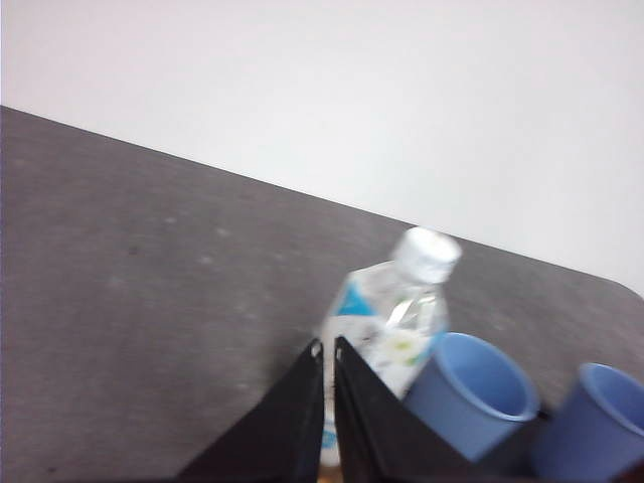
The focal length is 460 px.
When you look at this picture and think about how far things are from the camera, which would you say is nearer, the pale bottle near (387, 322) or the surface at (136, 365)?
The pale bottle near (387, 322) is in front.
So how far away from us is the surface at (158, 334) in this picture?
Around 40.8cm.
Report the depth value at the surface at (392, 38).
68.6cm from the camera.
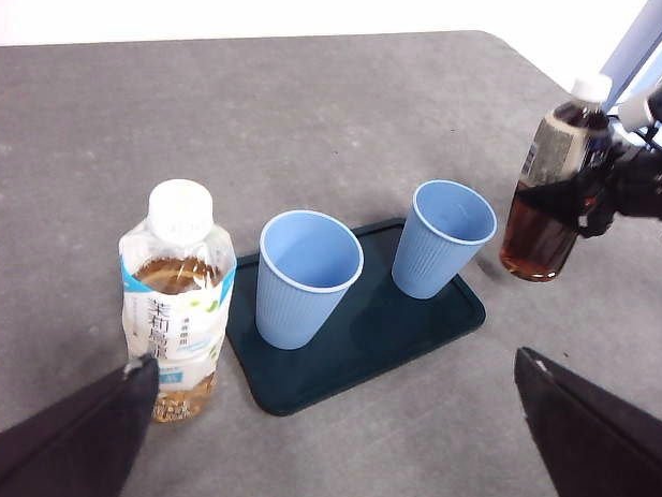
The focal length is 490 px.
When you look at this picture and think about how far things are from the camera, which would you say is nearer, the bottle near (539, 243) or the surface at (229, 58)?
The bottle near (539, 243) is in front.
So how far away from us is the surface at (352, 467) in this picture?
Around 39.6cm.
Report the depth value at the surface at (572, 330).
56.4cm from the camera.
